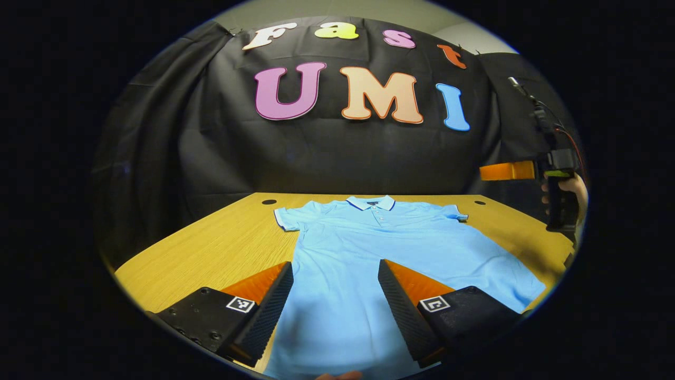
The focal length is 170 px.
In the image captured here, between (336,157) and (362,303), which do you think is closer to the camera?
(362,303)

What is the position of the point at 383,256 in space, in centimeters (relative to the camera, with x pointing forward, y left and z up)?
(25.1, -7.6, -11.6)

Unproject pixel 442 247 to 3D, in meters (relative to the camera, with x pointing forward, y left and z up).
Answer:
(0.252, -0.192, -0.112)

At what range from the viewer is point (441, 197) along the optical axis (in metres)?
0.618

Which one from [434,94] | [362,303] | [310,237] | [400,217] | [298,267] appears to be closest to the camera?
[362,303]

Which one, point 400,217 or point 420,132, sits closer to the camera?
point 400,217

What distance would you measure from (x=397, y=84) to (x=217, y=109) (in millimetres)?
797

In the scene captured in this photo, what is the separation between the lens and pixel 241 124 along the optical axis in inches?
22.67

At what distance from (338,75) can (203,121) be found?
65.0 cm

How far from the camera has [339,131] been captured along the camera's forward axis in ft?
1.947

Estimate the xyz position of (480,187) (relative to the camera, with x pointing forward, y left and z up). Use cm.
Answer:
(62.4, -72.0, 3.6)

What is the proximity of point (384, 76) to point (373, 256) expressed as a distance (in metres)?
0.723

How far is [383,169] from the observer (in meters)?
0.634

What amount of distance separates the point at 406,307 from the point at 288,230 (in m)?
0.314

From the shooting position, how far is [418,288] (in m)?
0.086

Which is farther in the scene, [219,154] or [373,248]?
[219,154]

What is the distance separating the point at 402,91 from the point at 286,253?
0.732 metres

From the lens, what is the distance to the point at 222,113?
54.5 cm

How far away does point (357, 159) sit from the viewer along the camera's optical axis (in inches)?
24.64

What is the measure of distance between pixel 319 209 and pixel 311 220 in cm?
9.0

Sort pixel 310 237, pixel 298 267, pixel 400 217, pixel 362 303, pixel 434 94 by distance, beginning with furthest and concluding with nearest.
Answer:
pixel 434 94
pixel 400 217
pixel 310 237
pixel 298 267
pixel 362 303

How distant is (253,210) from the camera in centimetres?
47.8

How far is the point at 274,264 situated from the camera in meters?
0.229
